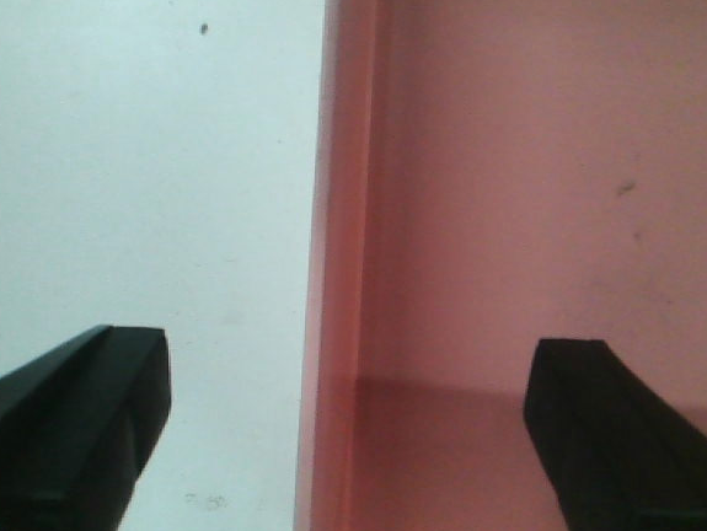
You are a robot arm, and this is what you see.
shallower of the spot at (321, 364) and the spot at (20, 114) - The spot at (321, 364).
the spot at (633, 79) depth estimate - 251 mm.
the spot at (630, 247) vs the spot at (615, 413) nearer - The spot at (615, 413).
the spot at (245, 124) camera distance - 261 mm.
depth reading for the spot at (58, 119) - 264 mm.
